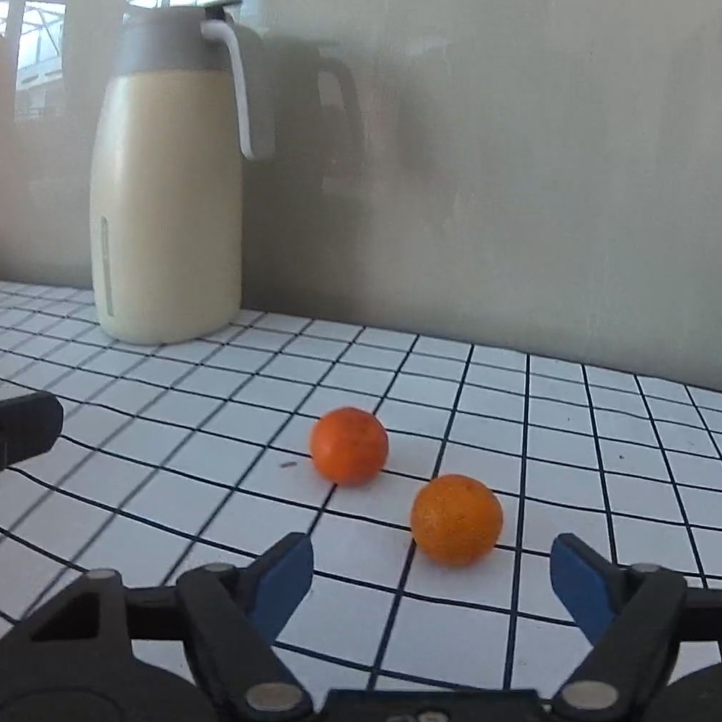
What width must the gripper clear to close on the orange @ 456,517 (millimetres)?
39 millimetres
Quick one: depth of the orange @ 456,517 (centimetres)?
21.8 centimetres
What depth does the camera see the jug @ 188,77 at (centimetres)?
30.8 centimetres
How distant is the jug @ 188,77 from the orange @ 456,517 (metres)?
0.358 metres
